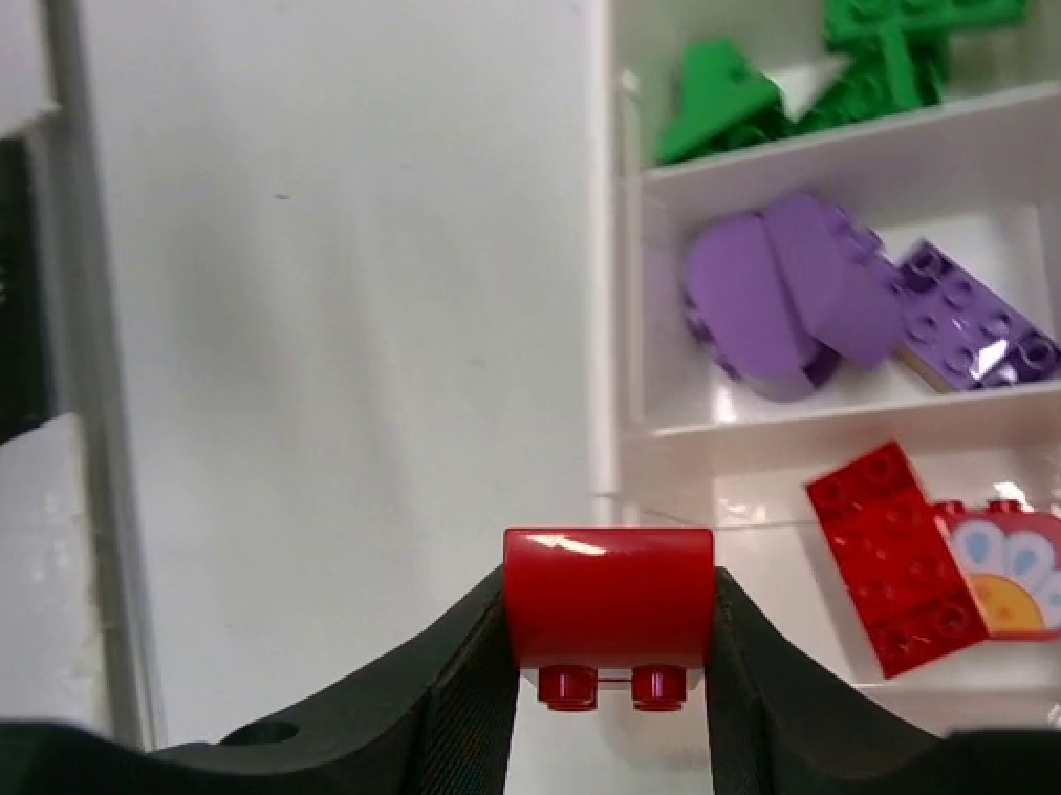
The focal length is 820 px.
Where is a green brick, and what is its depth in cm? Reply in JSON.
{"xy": [986, 11], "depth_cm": 26.3}
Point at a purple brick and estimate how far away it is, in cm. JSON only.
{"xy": [967, 340], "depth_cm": 26.6}
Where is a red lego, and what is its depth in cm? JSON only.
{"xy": [906, 586], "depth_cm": 23.2}
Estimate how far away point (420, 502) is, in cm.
35.7
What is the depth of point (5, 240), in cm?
47.7
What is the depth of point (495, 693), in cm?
11.9
